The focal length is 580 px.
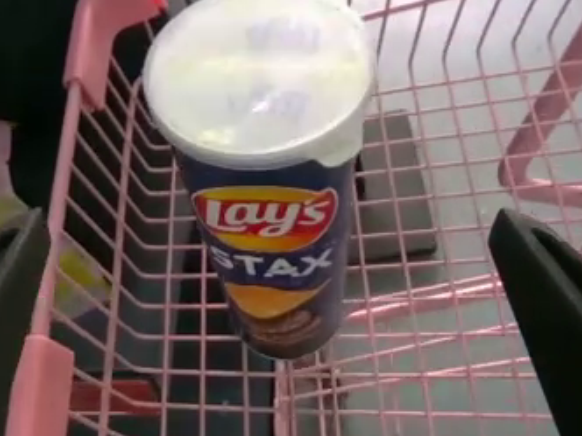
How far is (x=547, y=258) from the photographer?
0.108 meters

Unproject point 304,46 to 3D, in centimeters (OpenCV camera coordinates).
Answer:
(0.3, -5.3, 18.3)

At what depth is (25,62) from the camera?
542mm

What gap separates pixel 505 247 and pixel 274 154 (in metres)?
0.072

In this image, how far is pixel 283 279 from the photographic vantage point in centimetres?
24.5

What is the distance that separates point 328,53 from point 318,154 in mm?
32

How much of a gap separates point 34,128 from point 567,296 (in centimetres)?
61.3

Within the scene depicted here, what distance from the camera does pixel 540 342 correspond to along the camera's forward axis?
0.353 feet

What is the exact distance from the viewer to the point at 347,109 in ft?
0.568

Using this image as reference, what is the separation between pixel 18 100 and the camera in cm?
58.6

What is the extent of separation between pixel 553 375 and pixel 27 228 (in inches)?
3.92

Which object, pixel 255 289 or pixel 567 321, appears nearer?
pixel 567 321

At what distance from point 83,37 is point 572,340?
0.319 meters

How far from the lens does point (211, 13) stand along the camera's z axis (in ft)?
0.638

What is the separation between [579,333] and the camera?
3.72 inches

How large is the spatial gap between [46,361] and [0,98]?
440mm

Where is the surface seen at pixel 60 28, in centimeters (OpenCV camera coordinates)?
(-20.9, -17.2, 50.9)

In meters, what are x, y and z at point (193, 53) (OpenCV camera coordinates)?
(-0.032, -0.053, 0.186)

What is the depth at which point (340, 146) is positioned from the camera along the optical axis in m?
0.181
